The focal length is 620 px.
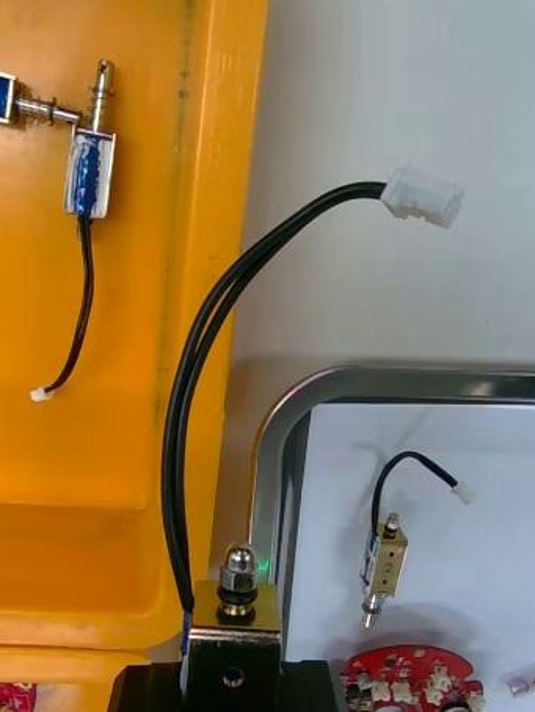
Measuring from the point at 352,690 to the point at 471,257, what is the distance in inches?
8.49

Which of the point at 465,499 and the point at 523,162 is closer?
the point at 523,162

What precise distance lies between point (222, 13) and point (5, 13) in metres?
0.10

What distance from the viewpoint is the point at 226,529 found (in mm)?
282

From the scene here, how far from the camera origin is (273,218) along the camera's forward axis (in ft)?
0.81

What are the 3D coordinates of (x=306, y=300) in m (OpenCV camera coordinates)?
(0.016, -0.023, 0.259)

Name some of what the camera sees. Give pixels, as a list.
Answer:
- black cable [193,356]

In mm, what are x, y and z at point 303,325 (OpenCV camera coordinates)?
(15, -13, 261)

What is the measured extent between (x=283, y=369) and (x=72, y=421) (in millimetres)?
92

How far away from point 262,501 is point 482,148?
16.6cm

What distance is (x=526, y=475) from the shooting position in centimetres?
29.4

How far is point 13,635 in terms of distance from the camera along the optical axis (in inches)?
8.13

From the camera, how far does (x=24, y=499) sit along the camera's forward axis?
0.859 ft

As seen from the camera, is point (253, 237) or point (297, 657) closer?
point (253, 237)

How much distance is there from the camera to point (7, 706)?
0.27 meters

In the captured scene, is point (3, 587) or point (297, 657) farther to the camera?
point (297, 657)

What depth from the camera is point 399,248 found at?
25.9 centimetres

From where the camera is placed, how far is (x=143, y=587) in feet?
0.73
